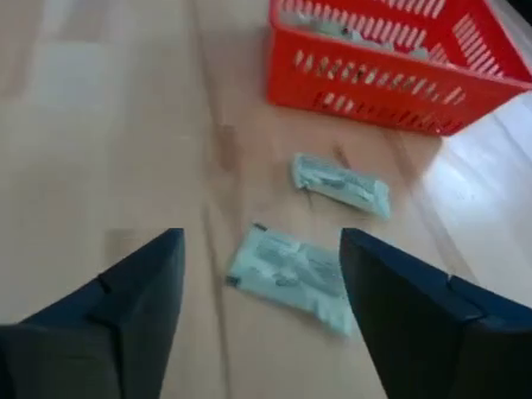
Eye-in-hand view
Q1. Determine whether the gripper is lined up with the basket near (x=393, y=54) to a tolerance of 5 cm. Reply YES or NO.
A1. NO

Q2. Still short of the basket after the jaws advance 7 cm straight ahead? Reply YES or NO.
A2. YES

